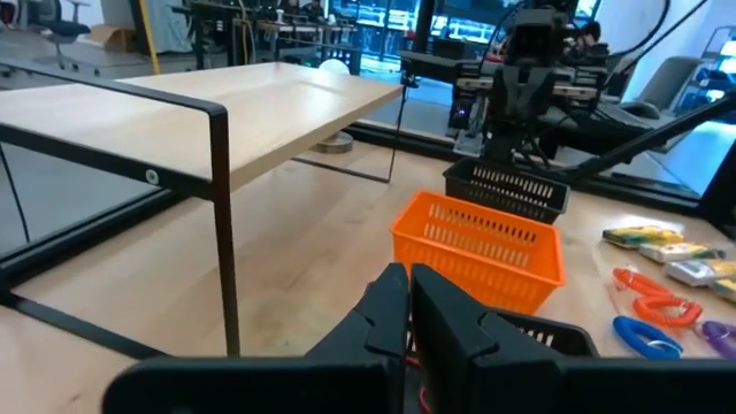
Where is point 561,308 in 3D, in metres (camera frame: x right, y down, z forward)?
(0.188, 0.097, 0.364)

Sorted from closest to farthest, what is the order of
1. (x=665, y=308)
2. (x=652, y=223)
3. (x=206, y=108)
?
(x=206, y=108), (x=665, y=308), (x=652, y=223)

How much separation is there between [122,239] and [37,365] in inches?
5.94

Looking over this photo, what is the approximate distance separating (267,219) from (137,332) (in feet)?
0.635

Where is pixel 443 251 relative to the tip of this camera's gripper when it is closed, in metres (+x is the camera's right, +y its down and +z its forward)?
(0.053, 0.016, 0.215)

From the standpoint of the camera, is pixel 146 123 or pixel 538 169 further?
pixel 538 169

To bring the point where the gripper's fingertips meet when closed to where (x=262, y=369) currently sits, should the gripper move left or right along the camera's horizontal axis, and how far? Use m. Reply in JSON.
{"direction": "left", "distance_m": 0.020}

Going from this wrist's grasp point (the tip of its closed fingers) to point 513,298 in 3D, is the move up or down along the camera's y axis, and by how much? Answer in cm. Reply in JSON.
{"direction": "down", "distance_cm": 5.7}

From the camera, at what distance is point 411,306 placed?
0.094m

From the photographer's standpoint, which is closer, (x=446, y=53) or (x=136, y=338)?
(x=136, y=338)

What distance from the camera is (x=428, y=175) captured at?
64.6cm

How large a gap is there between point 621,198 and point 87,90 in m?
0.770

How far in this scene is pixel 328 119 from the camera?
0.988 feet

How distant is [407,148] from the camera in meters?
0.746

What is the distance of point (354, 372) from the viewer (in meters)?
0.035

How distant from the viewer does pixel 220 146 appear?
0.165 m

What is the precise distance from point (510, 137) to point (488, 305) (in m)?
0.429

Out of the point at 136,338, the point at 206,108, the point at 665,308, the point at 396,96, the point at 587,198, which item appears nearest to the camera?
the point at 206,108

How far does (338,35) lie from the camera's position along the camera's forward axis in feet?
12.100

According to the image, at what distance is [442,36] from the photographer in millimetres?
1172

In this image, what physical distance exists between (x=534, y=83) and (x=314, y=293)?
0.357 meters

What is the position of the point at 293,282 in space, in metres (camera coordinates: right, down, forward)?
(-0.072, 0.067, 0.346)

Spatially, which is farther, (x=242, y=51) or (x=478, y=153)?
(x=242, y=51)

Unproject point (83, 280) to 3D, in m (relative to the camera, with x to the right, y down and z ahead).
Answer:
(-0.243, 0.058, 0.311)

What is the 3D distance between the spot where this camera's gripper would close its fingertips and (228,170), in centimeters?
10.8

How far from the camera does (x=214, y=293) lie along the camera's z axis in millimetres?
318

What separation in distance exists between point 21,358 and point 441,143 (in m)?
0.680
